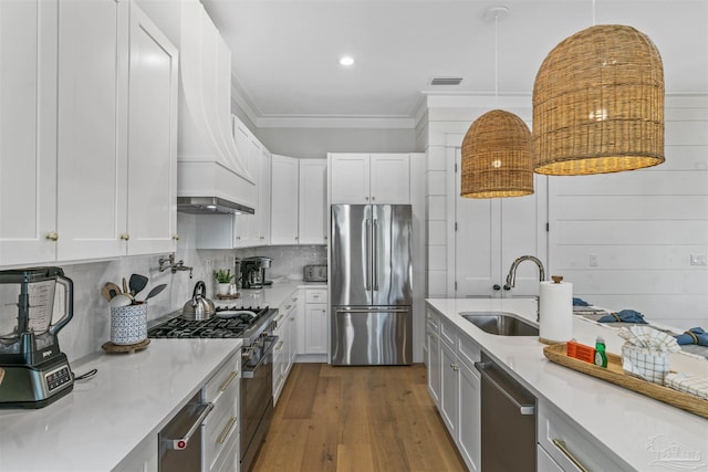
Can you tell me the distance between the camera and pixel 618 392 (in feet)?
4.25

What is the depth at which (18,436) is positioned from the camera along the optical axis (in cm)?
101

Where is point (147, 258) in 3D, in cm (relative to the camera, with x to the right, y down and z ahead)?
(-119, 13, 229)

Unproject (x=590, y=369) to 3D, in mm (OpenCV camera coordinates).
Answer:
(862, 488, 1443)

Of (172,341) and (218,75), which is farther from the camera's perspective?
(218,75)

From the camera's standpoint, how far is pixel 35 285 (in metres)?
1.24

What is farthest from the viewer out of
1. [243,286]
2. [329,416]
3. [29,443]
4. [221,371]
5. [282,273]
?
[282,273]

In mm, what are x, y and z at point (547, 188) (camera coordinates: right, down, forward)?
(2061, -508, 4223)

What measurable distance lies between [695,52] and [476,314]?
2.90 meters

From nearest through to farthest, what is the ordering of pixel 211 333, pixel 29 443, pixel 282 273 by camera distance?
pixel 29 443 → pixel 211 333 → pixel 282 273

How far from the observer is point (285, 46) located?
308 centimetres

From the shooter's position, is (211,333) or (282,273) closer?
(211,333)

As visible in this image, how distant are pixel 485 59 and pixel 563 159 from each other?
2.36 metres

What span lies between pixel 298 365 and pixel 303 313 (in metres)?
0.57

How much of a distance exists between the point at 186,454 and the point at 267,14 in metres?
2.56

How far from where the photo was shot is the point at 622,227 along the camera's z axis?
4.32 m

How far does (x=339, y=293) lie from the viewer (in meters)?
4.22

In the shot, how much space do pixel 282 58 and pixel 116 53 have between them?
204 cm

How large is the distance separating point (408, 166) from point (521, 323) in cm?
234

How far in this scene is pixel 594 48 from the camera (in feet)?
4.22

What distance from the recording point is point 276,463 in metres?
2.43

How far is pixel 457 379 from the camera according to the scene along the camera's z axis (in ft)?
7.80

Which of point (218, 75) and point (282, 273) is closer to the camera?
point (218, 75)
